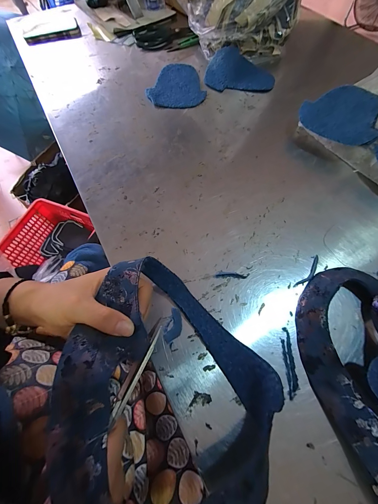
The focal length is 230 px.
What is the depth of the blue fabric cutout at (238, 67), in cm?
51.3
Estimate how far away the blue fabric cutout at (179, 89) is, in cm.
50.7
